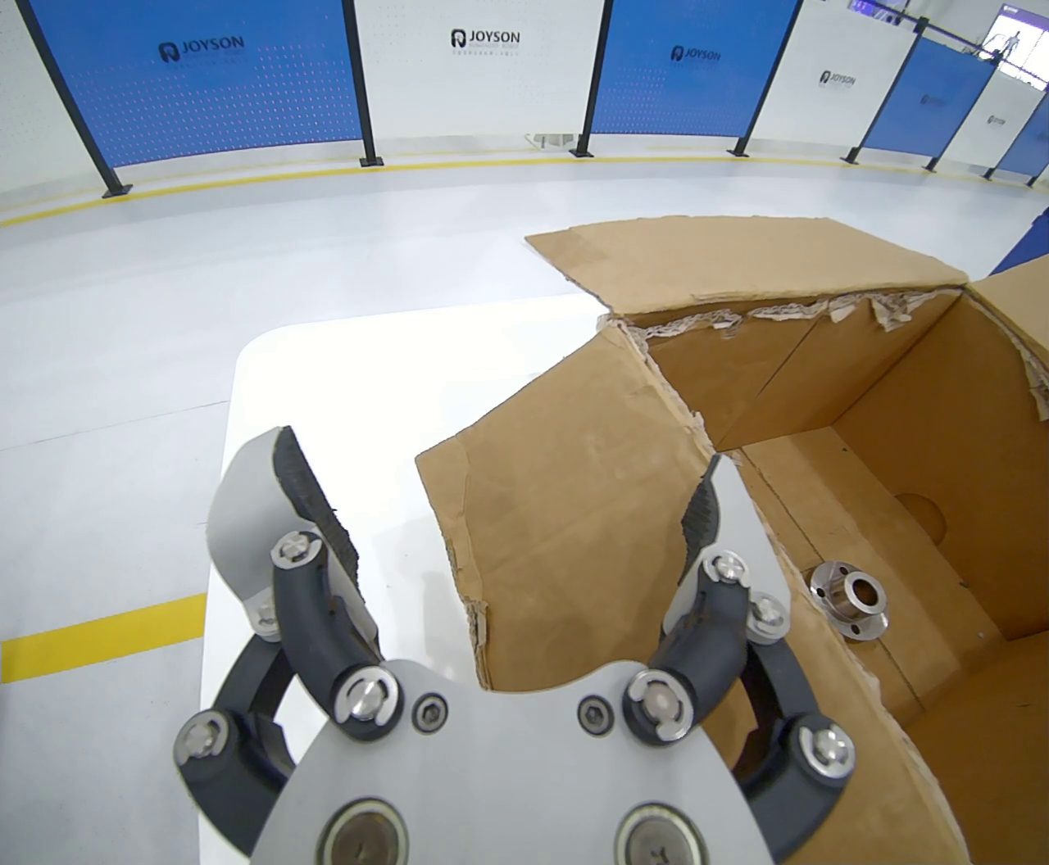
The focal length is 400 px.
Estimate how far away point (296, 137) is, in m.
2.018
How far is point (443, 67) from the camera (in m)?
2.008
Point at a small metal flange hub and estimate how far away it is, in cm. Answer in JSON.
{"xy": [851, 595], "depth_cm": 25.0}
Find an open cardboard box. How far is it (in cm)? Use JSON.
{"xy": [821, 387], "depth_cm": 29.9}
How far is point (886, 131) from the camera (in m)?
3.201
